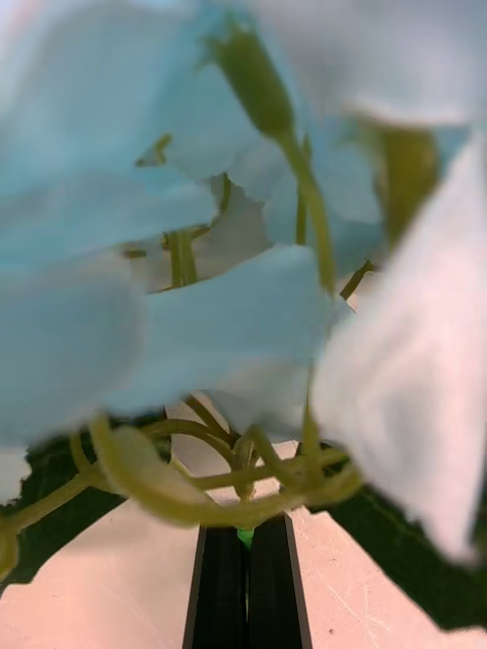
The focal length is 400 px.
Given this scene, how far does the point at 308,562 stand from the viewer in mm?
116

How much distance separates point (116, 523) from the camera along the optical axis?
0.357 ft

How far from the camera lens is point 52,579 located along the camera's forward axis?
11.2 cm

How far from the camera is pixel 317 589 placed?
0.12m

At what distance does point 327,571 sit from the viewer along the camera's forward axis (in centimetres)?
11.6

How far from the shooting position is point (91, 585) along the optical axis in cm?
11.3

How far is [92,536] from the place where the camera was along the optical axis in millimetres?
109

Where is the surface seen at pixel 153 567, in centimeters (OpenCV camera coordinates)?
(-2.4, 6.9, 11.3)

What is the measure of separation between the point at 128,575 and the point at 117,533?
1.4 cm

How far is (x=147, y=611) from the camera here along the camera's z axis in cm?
11.7

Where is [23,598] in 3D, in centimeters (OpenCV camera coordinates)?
(-6.1, 7.8, 11.3)

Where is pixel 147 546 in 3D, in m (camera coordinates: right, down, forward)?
(-0.025, 0.062, 0.111)

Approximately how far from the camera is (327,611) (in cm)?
12.0
